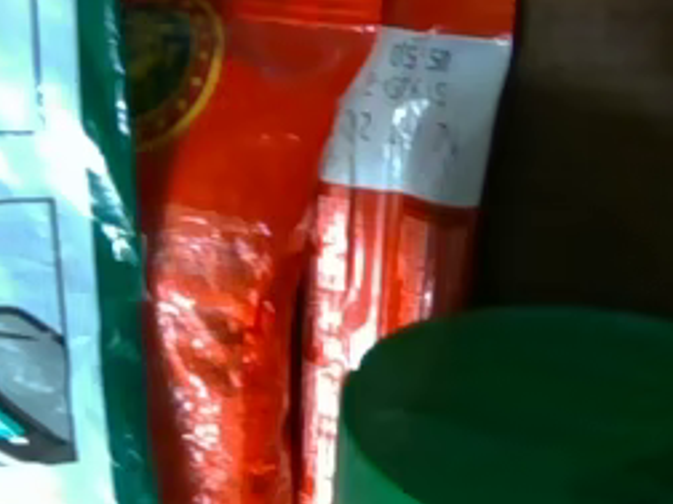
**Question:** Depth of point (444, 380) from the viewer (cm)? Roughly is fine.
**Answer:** 11 cm

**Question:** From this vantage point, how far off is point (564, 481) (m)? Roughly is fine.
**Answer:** 0.09 m

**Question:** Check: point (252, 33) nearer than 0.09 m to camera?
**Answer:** no

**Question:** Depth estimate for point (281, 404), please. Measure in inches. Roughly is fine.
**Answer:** 6 in

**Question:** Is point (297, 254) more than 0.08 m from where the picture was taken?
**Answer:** yes

